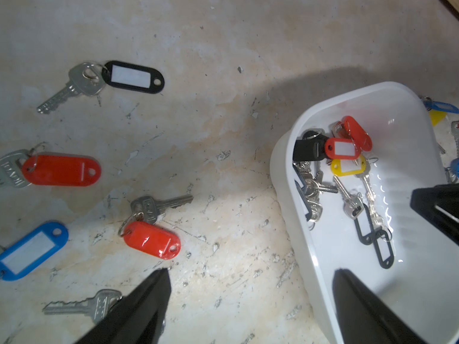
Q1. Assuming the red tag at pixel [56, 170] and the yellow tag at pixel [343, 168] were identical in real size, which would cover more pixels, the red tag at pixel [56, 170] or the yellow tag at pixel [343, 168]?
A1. the red tag

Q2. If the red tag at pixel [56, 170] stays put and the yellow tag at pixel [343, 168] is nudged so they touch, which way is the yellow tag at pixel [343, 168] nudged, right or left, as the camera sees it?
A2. left

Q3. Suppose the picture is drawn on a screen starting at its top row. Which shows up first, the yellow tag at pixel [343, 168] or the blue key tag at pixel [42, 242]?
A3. the yellow tag

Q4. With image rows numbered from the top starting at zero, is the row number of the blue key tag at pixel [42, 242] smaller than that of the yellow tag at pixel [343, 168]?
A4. no

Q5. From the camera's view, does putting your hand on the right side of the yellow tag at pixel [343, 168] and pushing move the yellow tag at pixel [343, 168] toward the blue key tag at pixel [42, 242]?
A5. yes

